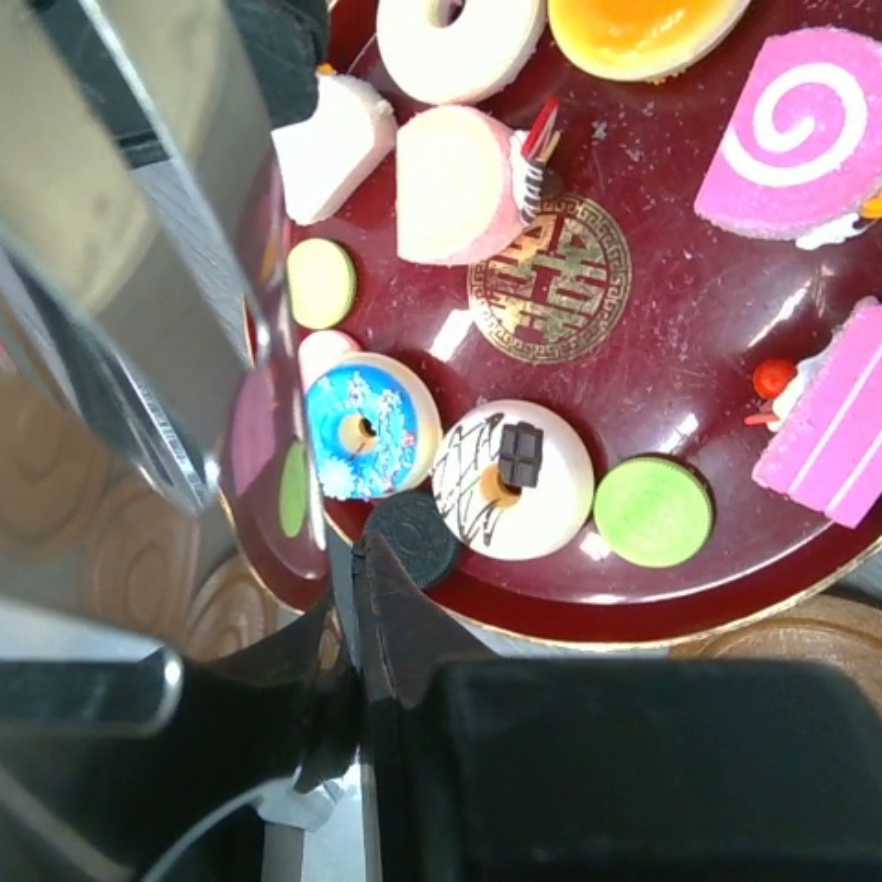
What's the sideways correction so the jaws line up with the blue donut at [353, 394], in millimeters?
Close to 5 mm to the right.
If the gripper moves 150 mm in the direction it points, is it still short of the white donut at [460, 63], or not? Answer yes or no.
yes
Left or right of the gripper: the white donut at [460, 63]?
Pretty sure it's right.
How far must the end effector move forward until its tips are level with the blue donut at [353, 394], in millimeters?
137 mm more.
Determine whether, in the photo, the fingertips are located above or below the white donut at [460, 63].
In the photo, the fingertips are below the white donut at [460, 63].
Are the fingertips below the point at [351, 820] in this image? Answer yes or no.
No.
